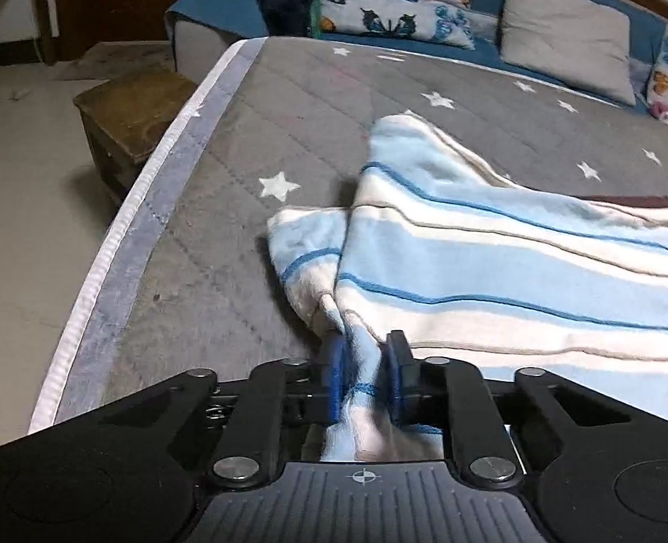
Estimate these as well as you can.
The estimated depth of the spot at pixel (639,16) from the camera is 1.35 metres.
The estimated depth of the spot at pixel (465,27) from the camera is 1.38 metres.
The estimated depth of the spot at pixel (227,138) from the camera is 0.29 metres.
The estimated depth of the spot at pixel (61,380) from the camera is 0.16 metres.
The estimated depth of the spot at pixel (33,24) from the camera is 1.62 metres.
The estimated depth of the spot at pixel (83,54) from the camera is 1.84 metres.
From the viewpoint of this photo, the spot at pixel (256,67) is 0.37 metres away.
